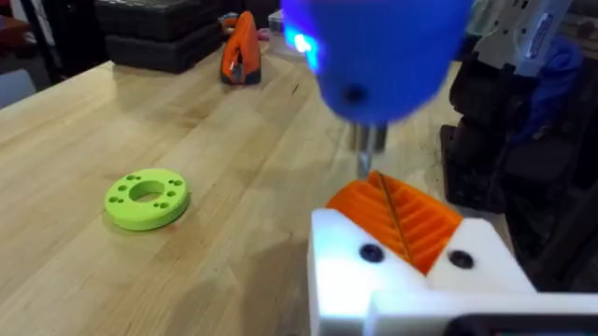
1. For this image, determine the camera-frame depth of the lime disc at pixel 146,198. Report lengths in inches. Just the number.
15.8
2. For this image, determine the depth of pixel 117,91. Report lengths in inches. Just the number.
24.7
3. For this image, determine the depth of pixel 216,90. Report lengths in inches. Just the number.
25.8
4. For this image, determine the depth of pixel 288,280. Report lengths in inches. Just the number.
12.8
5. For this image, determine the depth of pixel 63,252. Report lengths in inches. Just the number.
13.2
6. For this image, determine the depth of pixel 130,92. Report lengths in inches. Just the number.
24.7
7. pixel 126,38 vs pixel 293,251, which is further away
pixel 126,38
